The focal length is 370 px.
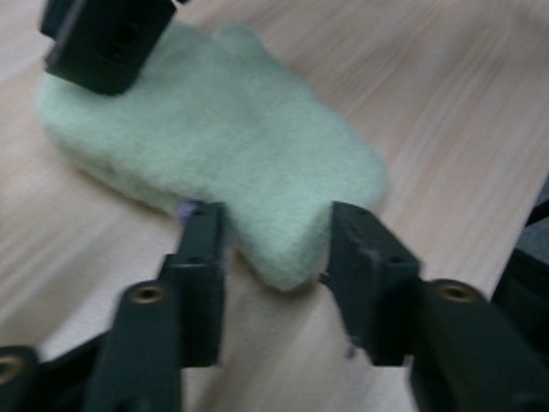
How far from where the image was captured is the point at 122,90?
0.113 meters

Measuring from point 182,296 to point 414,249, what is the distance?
0.088 metres

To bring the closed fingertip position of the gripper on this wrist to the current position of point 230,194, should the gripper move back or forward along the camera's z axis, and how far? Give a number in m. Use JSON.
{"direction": "back", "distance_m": 0.022}

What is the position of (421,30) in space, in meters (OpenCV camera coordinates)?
(0.071, -0.086, 0.187)

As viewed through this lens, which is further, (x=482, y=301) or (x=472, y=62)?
(x=472, y=62)

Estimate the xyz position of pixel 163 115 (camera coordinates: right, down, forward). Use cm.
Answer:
(-3.4, -2.8, 11.2)

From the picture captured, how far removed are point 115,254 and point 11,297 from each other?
3.2 centimetres

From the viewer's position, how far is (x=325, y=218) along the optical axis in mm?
94

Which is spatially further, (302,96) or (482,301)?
(302,96)

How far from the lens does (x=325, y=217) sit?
0.094 meters

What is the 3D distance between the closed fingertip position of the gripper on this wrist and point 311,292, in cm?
2.2

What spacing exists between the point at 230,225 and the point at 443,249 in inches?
3.09

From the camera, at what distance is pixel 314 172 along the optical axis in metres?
0.102

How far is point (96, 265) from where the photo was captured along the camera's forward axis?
0.366 ft

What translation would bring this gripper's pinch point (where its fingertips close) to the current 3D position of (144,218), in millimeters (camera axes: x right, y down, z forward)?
(-45, -3, 7)

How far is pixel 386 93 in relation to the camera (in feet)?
0.533

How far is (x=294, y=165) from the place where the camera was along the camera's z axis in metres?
0.107

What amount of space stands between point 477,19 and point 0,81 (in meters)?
0.224

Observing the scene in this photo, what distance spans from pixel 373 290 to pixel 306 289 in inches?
1.87

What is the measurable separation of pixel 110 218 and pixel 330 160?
0.073 m

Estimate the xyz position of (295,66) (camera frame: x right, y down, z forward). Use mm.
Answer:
(9, -61, 164)

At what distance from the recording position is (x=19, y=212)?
0.116 m

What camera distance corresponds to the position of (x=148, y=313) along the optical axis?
59 mm

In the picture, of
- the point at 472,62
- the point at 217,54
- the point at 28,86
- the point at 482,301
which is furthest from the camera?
the point at 472,62

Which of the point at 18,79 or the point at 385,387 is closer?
the point at 385,387

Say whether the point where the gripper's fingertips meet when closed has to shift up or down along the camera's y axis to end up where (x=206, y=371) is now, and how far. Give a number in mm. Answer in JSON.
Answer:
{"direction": "down", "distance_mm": 38}

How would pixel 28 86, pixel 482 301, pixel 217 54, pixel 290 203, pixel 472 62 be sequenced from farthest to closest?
pixel 472 62, pixel 28 86, pixel 217 54, pixel 290 203, pixel 482 301
